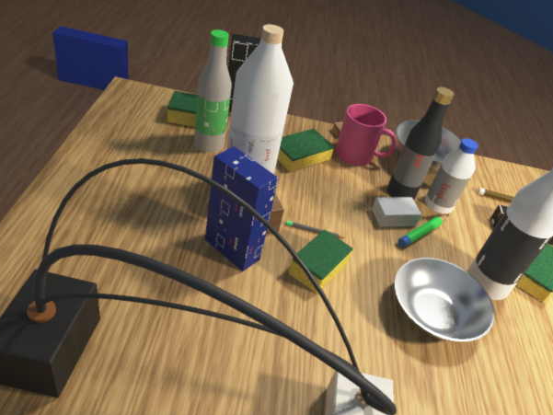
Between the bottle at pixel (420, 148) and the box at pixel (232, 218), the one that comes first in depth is the box.
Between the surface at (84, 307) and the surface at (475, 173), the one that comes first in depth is the surface at (84, 307).
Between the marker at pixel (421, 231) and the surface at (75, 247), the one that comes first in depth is the surface at (75, 247).
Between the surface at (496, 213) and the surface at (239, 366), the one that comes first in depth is the surface at (239, 366).
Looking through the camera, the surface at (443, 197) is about 95 centimetres away.
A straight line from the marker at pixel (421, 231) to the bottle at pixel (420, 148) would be 15 centimetres long.
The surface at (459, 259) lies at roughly 88 centimetres from the camera.
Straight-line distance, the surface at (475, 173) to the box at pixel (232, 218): 63 centimetres.
